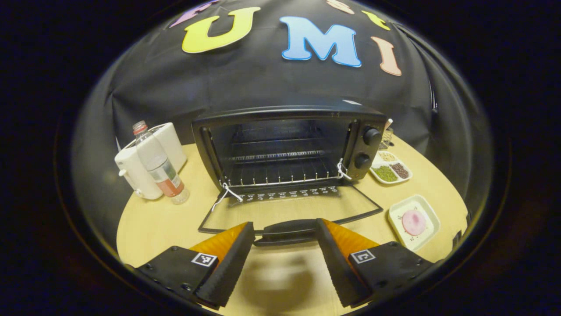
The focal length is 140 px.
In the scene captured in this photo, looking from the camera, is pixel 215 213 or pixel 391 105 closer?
pixel 215 213

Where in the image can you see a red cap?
(140, 127)

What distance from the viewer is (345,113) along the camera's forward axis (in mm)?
182

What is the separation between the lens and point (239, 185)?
0.290 m

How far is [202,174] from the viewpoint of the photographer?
13.95 inches

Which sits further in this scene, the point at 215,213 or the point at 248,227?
the point at 215,213

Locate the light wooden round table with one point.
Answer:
(153, 224)

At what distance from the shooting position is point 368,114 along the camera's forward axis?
0.603ft

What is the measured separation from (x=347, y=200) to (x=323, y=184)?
68 mm

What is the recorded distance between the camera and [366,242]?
3.04 inches

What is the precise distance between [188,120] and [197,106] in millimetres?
82

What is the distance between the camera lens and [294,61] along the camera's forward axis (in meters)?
0.395

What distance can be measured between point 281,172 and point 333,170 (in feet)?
0.392

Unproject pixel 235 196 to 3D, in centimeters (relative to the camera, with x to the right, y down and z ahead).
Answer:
(-10.1, 9.0, 28.9)

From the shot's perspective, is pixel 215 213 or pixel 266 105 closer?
pixel 266 105

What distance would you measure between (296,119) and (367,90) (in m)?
0.546

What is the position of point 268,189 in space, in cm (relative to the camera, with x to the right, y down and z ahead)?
(-2.6, 6.9, 29.3)

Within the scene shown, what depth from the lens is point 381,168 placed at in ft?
1.042

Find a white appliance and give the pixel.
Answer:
(140, 169)

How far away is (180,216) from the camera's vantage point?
0.763 feet
